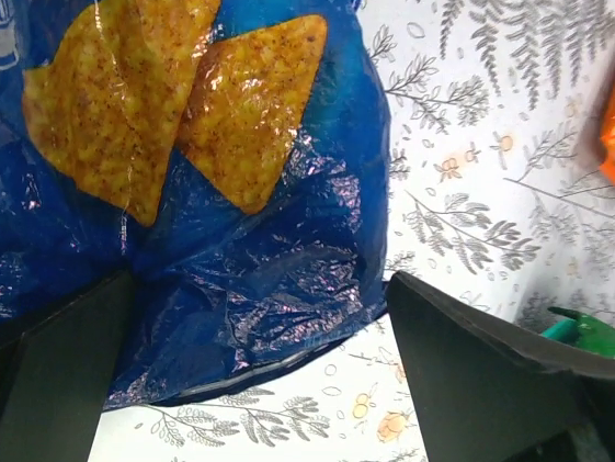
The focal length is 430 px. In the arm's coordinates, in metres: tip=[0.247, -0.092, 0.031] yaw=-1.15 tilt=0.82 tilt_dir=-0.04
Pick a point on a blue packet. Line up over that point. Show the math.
Blue packet: pixel (246, 293)
Going straight down, the gripper lands at: (258, 282)
Error right in the image ≈ -0.011 m
Error up in the image ≈ 0.000 m
Image right, in the arm's axes = (cos(yaw), sin(yaw)) = (cos(-1.15), sin(-1.15)) = (0.408, -0.913)
Image up, in the arm's axes = (-sin(yaw), cos(yaw)) = (0.913, 0.408)
Move = error right × image right + error up × image up = -0.011 × (0.408, -0.913) + 0.000 × (0.913, 0.408) = (-0.004, 0.010) m
Target = tip + move = (0.247, -0.092) + (-0.004, 0.010) = (0.243, -0.082) m
Distance to move = √((-0.004)² + 0.010²) = 0.011 m
Lined up already (within 0.02 m)? 0.011 < 0.02, so yes
